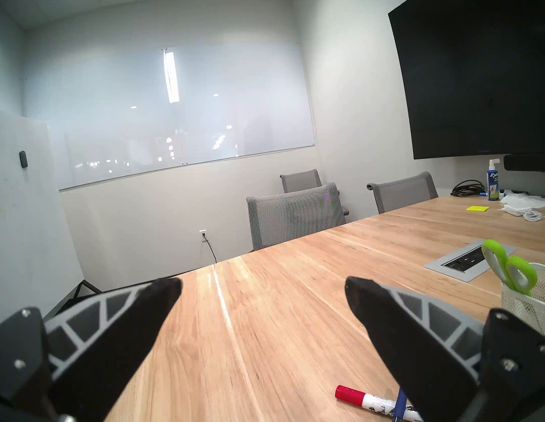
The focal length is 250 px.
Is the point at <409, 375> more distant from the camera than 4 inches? nope
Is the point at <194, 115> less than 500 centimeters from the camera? yep
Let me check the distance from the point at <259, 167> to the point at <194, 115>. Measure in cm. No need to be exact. approx. 85 centimeters
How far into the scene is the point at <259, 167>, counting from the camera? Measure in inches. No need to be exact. approx. 105 inches
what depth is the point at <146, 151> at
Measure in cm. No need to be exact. approx. 231 centimeters
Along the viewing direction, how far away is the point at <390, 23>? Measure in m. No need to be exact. approx. 1.38 meters
